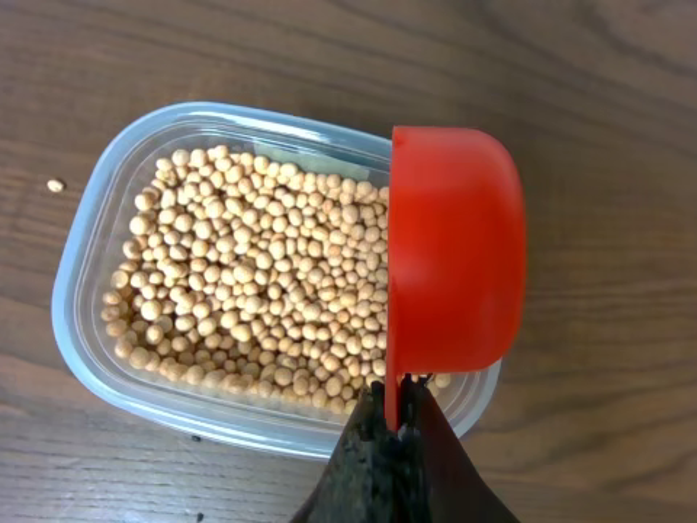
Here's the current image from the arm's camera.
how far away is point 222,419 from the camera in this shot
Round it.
16 cm.
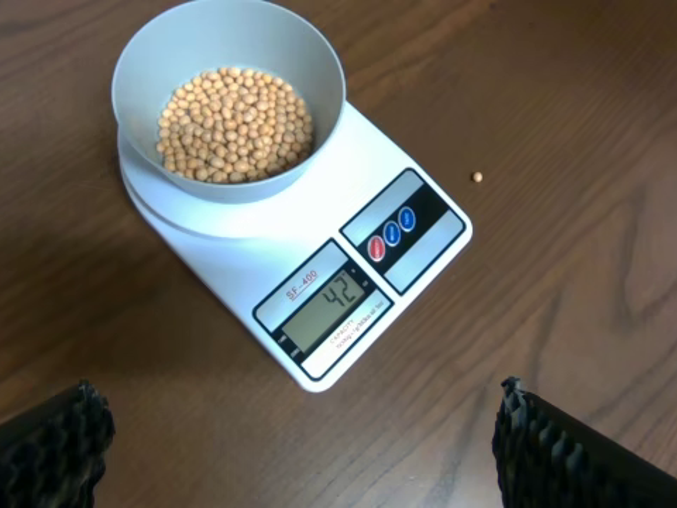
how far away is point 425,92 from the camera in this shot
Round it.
35 cm.
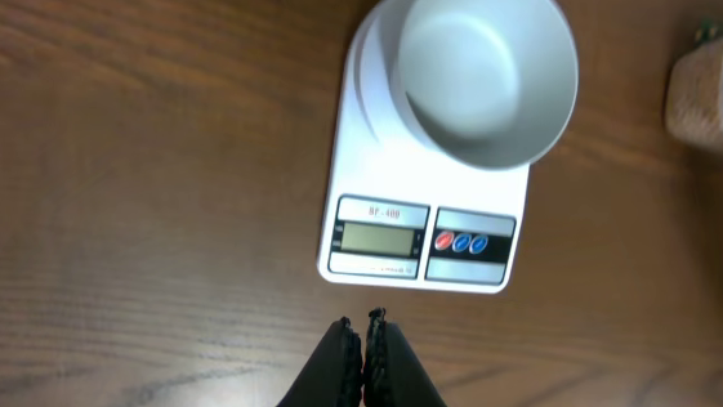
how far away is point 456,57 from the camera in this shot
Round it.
28 cm.
